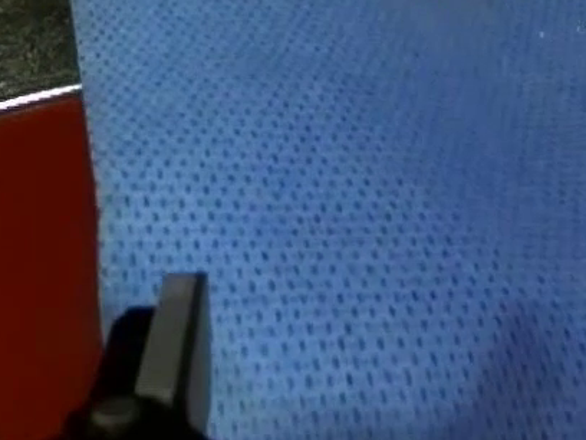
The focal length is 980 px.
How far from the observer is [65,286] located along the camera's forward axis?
30.5 cm

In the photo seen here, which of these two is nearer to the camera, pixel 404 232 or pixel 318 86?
pixel 404 232

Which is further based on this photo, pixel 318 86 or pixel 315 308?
pixel 318 86

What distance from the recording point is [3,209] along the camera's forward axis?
347 millimetres

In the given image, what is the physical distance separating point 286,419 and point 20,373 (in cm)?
13.0

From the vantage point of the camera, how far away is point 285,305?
0.192 metres

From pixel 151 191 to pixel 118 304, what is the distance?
2.7cm

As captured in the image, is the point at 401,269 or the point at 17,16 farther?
the point at 17,16

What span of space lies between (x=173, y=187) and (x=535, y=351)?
0.080 m

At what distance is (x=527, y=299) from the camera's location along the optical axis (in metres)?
0.203

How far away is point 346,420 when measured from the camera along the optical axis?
18.2 cm

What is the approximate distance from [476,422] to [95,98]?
0.112m

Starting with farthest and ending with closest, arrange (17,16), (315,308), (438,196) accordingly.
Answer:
(17,16), (438,196), (315,308)

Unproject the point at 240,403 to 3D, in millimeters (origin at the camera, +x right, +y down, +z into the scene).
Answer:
(-10, 33, 181)

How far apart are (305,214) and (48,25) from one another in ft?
2.416

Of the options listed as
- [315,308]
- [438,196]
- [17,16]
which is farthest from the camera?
[17,16]

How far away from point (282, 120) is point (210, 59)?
0.029m

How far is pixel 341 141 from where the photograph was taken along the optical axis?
22.5cm

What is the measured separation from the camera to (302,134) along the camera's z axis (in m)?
0.224

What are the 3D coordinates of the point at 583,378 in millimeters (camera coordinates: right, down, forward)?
(57, 31, 194)

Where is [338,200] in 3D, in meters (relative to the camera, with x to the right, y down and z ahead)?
(0.010, -0.004, 0.212)

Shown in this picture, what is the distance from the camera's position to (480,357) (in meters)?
0.193

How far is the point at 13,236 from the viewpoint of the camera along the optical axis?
33.3cm
